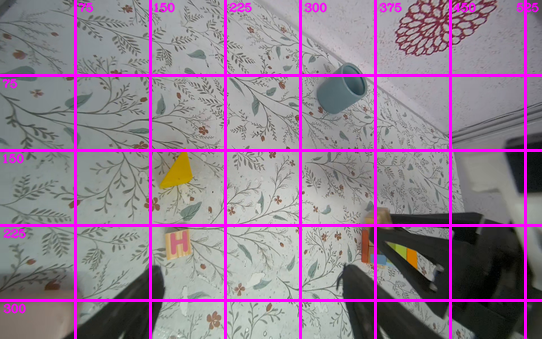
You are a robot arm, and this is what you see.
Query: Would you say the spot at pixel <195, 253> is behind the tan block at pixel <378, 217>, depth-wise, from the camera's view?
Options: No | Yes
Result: Yes
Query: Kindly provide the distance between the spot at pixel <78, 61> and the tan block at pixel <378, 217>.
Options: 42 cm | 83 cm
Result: 42 cm
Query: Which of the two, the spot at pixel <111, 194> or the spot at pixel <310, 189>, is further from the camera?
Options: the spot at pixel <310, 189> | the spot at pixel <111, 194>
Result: the spot at pixel <310, 189>
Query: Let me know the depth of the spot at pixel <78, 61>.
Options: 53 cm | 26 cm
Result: 26 cm
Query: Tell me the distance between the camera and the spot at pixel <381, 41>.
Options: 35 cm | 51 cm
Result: 51 cm
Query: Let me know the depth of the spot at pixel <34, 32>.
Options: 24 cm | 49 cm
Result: 24 cm
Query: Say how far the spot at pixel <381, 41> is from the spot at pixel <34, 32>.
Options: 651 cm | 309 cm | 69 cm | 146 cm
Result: 69 cm
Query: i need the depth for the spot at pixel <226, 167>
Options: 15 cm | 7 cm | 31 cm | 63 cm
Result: 31 cm
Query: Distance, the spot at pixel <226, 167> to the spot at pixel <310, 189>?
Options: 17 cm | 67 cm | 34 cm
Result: 17 cm
